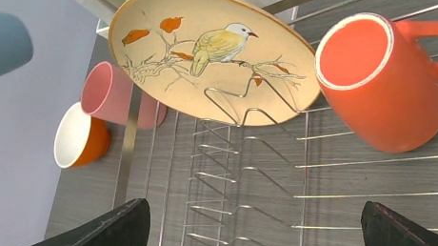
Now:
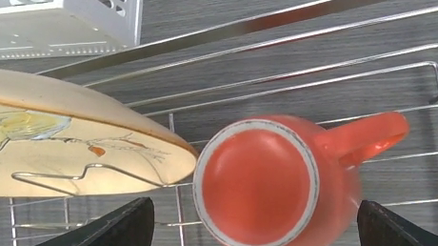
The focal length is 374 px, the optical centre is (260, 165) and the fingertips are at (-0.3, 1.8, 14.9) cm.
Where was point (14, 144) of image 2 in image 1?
[210, 66]
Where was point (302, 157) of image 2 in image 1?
[384, 29]
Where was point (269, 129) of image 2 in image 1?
[366, 17]
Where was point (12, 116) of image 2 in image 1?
[217, 35]
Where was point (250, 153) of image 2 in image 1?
[353, 33]
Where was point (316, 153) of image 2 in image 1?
[394, 27]
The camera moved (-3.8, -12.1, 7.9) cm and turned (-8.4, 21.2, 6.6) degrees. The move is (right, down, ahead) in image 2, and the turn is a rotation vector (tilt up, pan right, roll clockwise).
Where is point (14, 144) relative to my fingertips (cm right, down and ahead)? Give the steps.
In image 1: (210, 66)
Lens distortion: small
With the camera's turn undone = (210, 66) rotated by (8.4, -21.2, -6.6) degrees = (29, 2)
Shift in y = 2 - 144 = -142 px
Pixels from centre = 2 - 165 = -163 px
Depth = (focal length * move down - pixels from centre * move ahead) / shift = (374 * (-12.1) - (-163) * 7.9) / (-142) = (-4525.4 - (-1287.7)) / (-142) = -3237.7 / (-142) = 22.8 cm
Right of the camera ~ -15.2 cm
Down from the camera ~ -1.3 cm
From the fingertips = (right, down, depth) - fingertips = (-15.2, -1.3, 22.8) - (-0.3, 1.8, 14.9) = (-14.9, -3.1, 7.9) cm
Would the fingertips close on that exact spot? no
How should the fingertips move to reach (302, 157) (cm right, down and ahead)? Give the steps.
In image 1: (384, 29)
Lens distortion: small
With the camera's turn undone = (384, 29) rotated by (8.4, -21.2, -6.6) degrees = (225, -36)
Shift in y = -36 - 157 = -193 px
Pixels from centre = -36 - 165 = -201 px
Depth = (focal length * move down - pixels from centre * move ahead) / shift = (374 * (-12.1) - (-201) * 7.9) / (-193) = (-4525.4 - (-1587.9)) / (-193) = -2937.5 / (-193) = 15.2 cm
Right of the camera = (x - centre x) * depth / focal length = (302 - 260) * 15.2 / 374 = 1.7 cm
Down from the camera = (y - centre y) * depth / focal length = (157 - 165) * 15.2 / 374 = -0.3 cm
From the fingertips = (right, down, depth) - fingertips = (1.7, -0.3, 15.2) - (-0.3, 1.8, 14.9) = (2.0, -2.1, 0.3) cm
Would the fingertips close on that exact spot? no
